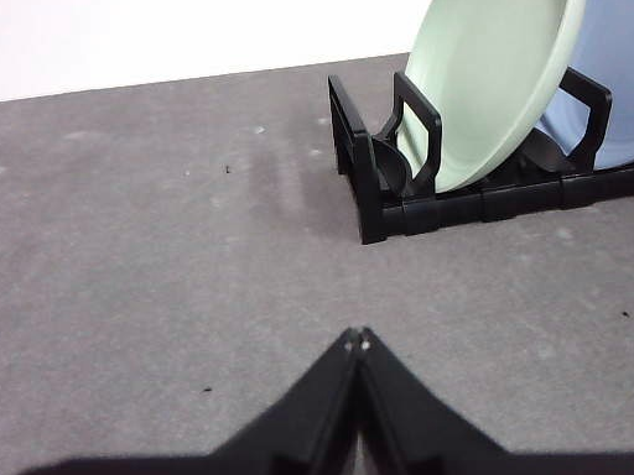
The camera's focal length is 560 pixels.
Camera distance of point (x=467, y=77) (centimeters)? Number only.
40.3
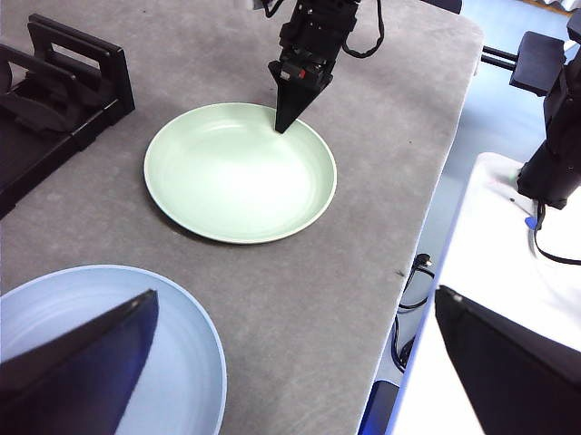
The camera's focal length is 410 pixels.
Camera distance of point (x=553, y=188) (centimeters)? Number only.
47.1
